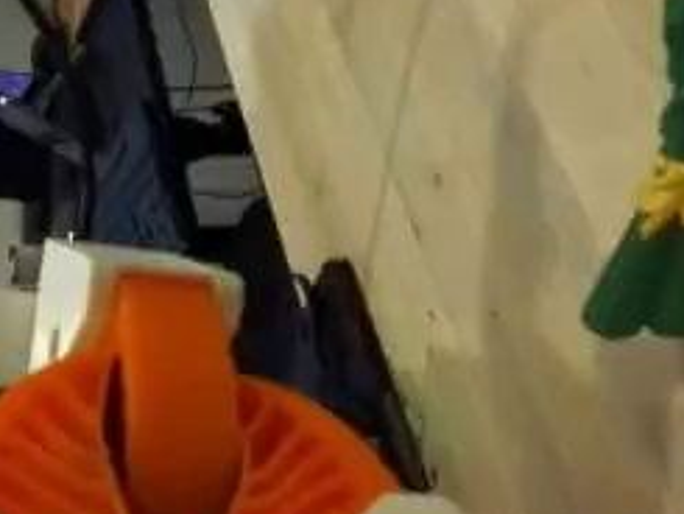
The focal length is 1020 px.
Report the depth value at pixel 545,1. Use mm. 343 millimetres
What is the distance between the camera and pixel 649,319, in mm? 272 millimetres
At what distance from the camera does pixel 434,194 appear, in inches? 16.3 inches
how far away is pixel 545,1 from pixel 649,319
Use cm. 12.0 centimetres
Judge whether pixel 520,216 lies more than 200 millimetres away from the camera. yes
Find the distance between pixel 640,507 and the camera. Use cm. 30.9 centimetres
